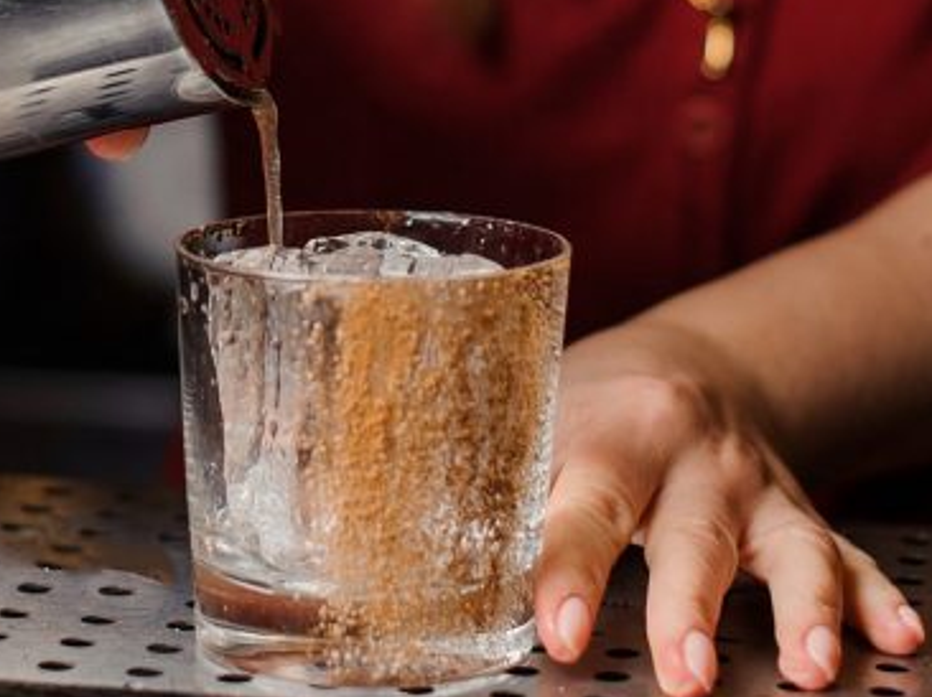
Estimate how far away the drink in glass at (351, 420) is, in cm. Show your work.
Endpoints: (372, 210), (372, 686)
Physical size ≈ 15.8 cm
Size in the image = 686 - 210 = 476 px
Focal length ≈ 2970 px
Distance = focal length * physical size / size in the image = 2970 * 15.8 / 476 = 98.6 cm
